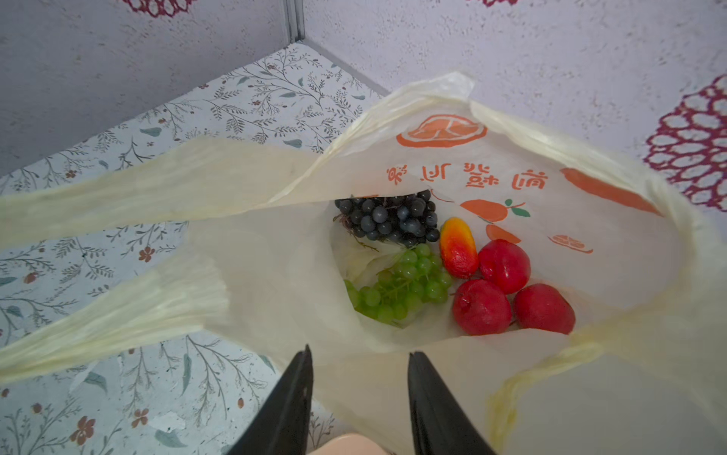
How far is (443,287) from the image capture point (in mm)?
310

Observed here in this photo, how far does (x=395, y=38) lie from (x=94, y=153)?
526 mm

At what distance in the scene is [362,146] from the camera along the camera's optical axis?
15.2 centimetres

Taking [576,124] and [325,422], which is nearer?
[325,422]

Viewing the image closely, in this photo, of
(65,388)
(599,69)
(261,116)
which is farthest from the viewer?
(261,116)

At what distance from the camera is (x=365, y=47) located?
1.725ft

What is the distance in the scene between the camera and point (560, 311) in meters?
0.293

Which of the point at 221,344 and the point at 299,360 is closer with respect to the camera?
the point at 299,360

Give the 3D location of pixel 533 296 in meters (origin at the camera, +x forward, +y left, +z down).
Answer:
(0.301, -0.205, 0.082)

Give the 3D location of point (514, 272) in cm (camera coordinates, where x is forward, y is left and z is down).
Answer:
(30.4, -18.5, 5.6)

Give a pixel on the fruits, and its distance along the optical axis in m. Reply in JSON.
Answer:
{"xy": [503, 265], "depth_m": 0.306}

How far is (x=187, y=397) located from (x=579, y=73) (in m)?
0.584

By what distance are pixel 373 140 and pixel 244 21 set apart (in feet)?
1.869

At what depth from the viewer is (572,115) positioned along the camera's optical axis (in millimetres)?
366

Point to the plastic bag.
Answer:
[629,275]

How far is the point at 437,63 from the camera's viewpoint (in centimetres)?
44.9

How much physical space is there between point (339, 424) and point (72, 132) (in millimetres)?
597

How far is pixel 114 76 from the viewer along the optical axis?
0.427 metres

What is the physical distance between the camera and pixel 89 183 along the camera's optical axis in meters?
0.356
